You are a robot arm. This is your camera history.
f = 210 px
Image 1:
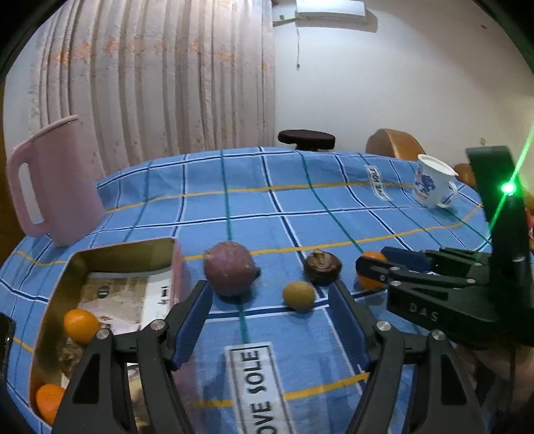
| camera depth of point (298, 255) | 9.3 inches. |
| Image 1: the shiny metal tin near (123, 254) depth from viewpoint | 7.2 inches. |
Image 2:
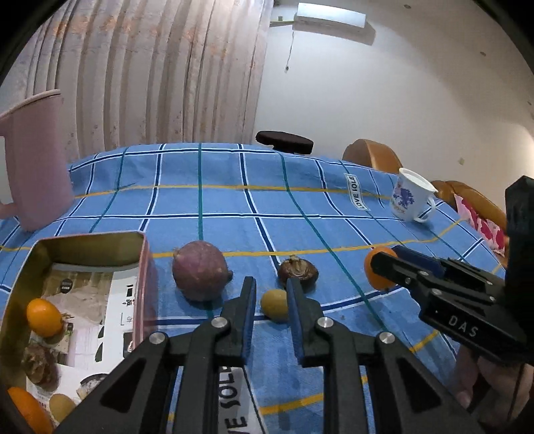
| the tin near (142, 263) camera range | 5.2 inches. |
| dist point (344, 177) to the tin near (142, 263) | 15.6 inches. |
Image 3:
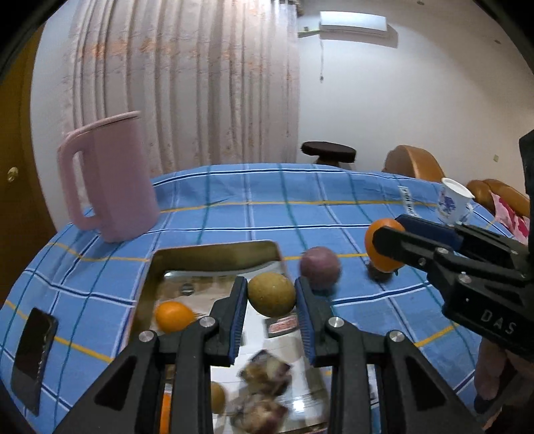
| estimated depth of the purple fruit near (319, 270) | 8.2 inches. |
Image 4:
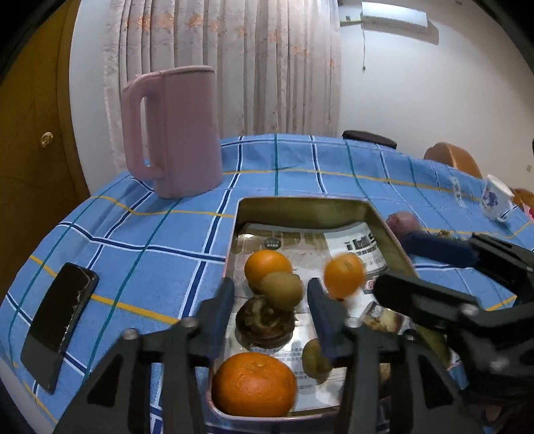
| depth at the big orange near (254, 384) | 3.1 inches. |
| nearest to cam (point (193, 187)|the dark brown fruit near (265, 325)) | The dark brown fruit near (265, 325). |
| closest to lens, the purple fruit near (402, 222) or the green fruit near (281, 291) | The green fruit. |
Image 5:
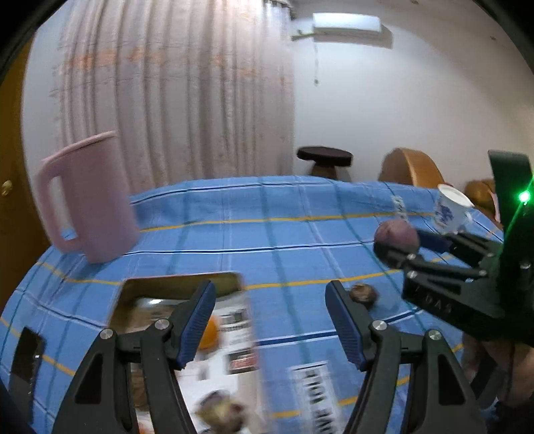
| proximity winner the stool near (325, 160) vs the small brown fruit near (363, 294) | The small brown fruit. |
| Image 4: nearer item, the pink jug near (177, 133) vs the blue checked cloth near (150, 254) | The blue checked cloth. |
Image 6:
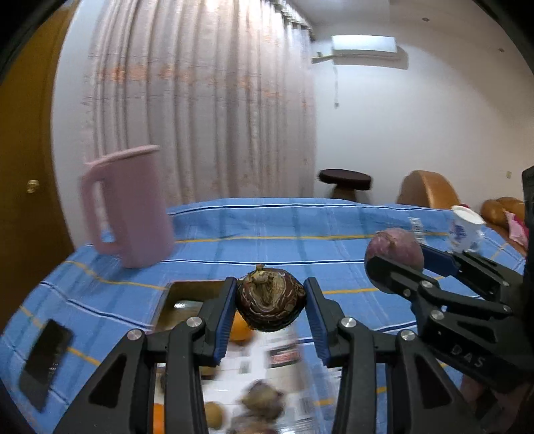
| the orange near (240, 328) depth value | 7.9 inches. |
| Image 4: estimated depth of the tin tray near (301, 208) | 9.0 inches. |
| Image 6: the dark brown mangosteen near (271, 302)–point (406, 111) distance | 109.1 inches. |
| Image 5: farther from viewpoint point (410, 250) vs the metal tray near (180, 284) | The metal tray near (180, 284). |
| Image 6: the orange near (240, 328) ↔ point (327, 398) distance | 4.7 inches. |
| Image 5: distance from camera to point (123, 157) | 30.4 inches. |
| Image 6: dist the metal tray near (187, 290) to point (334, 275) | 8.9 inches. |
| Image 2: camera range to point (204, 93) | 52.2 inches. |
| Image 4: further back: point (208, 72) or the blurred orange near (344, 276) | Point (208, 72). |
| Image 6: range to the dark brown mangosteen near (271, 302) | 4.1 inches. |
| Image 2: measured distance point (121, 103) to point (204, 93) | 30.3 inches. |
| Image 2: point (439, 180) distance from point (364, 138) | 44.6 inches. |
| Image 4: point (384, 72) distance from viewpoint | 64.1 inches. |
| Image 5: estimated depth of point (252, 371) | 6.3 inches. |
